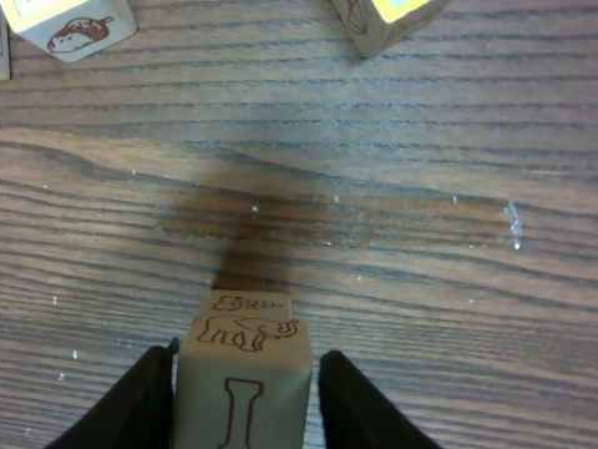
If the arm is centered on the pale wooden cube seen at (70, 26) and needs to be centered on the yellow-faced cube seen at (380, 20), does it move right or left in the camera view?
right

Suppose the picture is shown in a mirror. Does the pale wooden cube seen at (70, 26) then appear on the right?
yes

